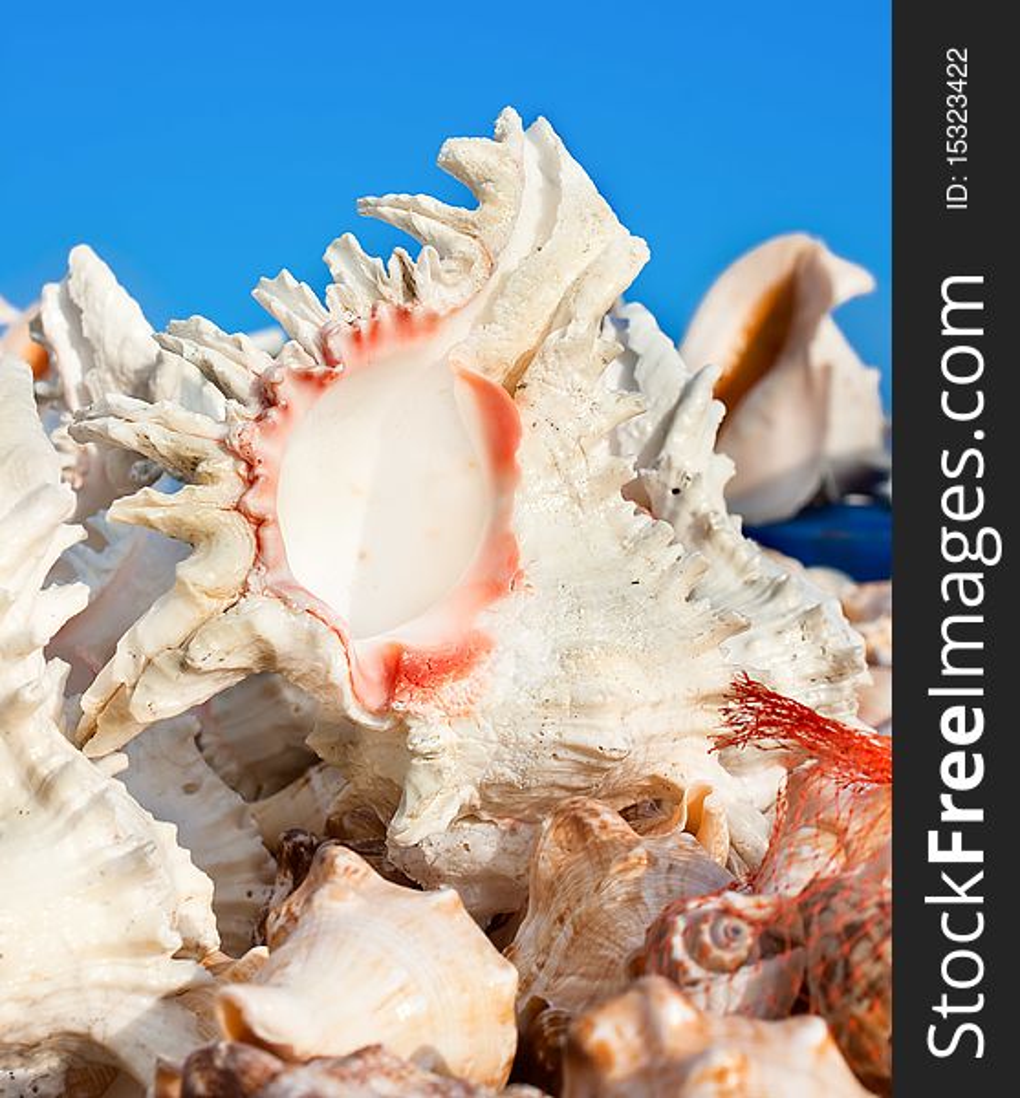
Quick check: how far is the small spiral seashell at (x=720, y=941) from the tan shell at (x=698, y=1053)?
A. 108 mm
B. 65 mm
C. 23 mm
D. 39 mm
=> D. 39 mm
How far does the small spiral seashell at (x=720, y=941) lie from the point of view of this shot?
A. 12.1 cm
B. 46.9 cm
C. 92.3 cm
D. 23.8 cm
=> B. 46.9 cm
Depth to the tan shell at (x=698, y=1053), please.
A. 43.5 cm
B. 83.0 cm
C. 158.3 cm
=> A. 43.5 cm
